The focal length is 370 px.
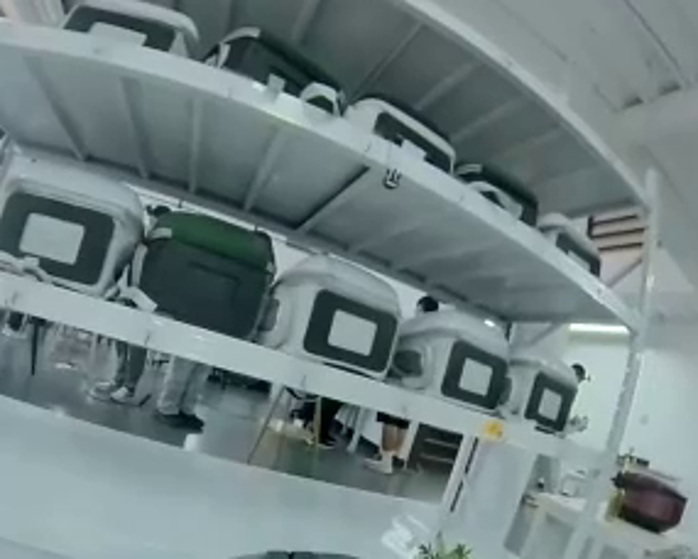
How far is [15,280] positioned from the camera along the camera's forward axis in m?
0.42

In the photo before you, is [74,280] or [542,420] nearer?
[74,280]

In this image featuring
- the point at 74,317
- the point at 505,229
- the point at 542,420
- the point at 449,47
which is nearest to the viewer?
the point at 74,317

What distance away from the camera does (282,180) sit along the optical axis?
3.059 feet

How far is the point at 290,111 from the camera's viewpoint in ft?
2.06

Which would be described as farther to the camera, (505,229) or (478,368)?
(478,368)

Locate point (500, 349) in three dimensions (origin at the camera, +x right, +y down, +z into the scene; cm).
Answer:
(43.3, 18.3, 101.7)

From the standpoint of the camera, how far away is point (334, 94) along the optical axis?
62.7 centimetres

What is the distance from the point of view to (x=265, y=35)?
0.73 meters

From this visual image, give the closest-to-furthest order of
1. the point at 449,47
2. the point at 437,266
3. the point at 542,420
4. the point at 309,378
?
the point at 309,378 < the point at 449,47 < the point at 542,420 < the point at 437,266

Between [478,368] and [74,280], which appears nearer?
[74,280]

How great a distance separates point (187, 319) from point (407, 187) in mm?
511

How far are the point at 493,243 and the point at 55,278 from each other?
958 mm

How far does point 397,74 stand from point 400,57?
67 mm

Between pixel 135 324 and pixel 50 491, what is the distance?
0.41 m

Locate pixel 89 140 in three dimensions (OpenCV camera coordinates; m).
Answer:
(-0.701, -0.429, 0.891)

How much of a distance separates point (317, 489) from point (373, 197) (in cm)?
90.4

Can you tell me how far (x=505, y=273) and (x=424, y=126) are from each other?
464 millimetres

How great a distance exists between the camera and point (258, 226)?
1.24 metres

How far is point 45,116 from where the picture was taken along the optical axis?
2.421ft

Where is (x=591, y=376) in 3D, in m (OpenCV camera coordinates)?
(3.222, 1.109, 4.423)

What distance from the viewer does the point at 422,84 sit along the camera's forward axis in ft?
3.50

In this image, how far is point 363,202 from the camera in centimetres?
93.3
